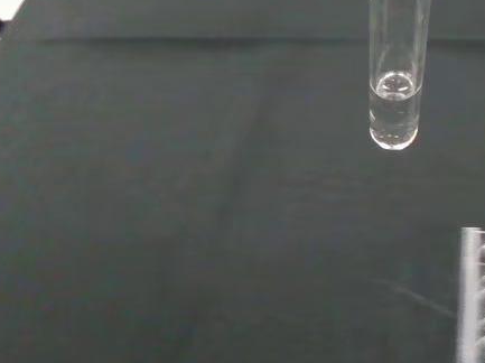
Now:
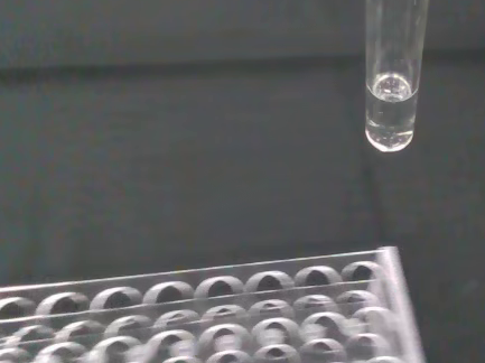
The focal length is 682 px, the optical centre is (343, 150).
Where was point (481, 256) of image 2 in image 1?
out of view
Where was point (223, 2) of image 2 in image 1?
out of view
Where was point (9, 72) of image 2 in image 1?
out of view
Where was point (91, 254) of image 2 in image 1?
out of view
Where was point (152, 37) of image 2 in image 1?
out of view
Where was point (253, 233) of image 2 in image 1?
out of view
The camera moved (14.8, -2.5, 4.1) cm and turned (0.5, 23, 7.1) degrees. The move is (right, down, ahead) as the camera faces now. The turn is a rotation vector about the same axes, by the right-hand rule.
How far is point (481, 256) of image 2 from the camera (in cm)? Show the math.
Same point in image 1: out of view, so can't triangulate
Depth ≈ 43.9 cm
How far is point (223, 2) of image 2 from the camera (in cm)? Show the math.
Same point in image 1: out of view, so can't triangulate
Depth ≈ 55.3 cm
